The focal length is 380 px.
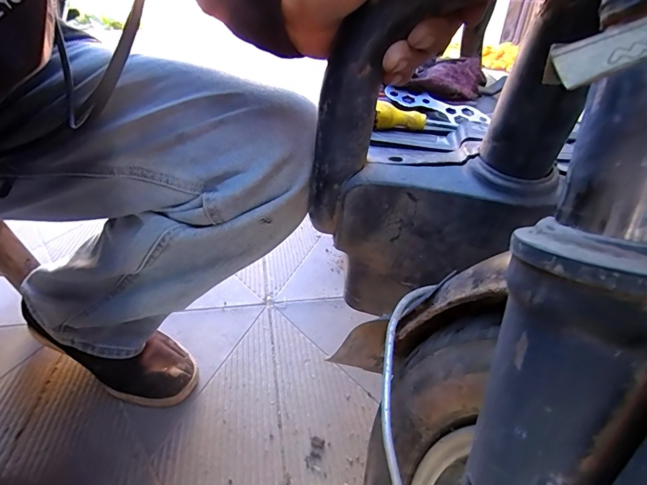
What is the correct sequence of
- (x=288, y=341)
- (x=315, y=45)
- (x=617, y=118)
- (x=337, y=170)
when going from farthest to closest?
1. (x=288, y=341)
2. (x=337, y=170)
3. (x=315, y=45)
4. (x=617, y=118)

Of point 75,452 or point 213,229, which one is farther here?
point 75,452

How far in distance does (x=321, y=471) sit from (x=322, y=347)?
0.185 meters

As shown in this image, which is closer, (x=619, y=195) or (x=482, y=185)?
(x=619, y=195)

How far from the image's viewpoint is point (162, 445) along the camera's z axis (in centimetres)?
44.5

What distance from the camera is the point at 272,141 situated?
303 millimetres

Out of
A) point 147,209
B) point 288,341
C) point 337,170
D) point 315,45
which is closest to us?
point 315,45

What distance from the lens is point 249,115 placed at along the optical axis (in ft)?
1.005

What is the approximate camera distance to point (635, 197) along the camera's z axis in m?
0.089

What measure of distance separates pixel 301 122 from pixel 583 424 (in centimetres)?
27.4

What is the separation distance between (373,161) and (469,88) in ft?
0.903

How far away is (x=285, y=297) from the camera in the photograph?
0.677 m

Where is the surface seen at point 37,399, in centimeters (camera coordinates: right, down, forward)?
(-36.5, 20.1, 48.9)

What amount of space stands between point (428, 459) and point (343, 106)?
0.767ft

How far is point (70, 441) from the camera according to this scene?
1.466ft

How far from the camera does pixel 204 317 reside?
633mm

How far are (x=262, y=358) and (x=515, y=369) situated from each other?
492 mm

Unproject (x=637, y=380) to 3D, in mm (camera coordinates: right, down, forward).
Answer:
(74, 33, 91)

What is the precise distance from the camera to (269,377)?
53.2 centimetres

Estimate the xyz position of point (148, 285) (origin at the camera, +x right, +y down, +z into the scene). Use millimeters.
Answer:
(-189, 46, 414)

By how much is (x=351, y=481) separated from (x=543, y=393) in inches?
15.26

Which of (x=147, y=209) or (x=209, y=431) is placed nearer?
(x=147, y=209)

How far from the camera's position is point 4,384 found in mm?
513
